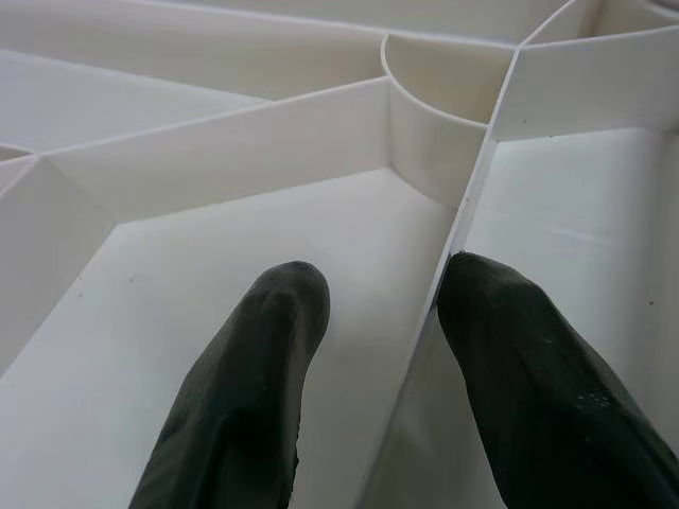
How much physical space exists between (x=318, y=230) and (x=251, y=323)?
7.8 cm

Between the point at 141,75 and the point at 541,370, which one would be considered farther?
the point at 141,75

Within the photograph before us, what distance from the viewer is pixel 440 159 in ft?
0.436

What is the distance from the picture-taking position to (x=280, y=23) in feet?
0.503

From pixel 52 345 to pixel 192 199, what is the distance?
0.217 ft

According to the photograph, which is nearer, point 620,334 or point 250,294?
point 250,294

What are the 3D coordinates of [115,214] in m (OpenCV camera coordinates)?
(-0.086, -0.015, 0.162)

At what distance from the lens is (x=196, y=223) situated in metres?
0.157

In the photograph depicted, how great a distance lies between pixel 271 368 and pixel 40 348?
0.380 feet

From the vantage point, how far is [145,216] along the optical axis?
0.532 ft

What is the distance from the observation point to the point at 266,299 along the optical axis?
75mm

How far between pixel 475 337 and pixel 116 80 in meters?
0.211

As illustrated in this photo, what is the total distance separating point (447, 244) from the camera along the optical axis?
4.08 inches

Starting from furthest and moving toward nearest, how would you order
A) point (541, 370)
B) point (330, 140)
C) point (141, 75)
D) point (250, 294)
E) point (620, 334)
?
1. point (141, 75)
2. point (330, 140)
3. point (620, 334)
4. point (250, 294)
5. point (541, 370)

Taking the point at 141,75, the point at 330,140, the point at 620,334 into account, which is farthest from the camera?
the point at 141,75

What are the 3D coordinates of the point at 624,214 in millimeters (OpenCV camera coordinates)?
(83, -12, 124)

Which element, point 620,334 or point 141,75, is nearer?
point 620,334

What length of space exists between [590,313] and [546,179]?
0.045 meters

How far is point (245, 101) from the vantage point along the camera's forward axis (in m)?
0.182

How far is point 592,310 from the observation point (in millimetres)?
111

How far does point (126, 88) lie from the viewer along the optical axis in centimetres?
20.2

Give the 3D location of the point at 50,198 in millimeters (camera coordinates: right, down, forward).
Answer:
(-101, -19, 147)
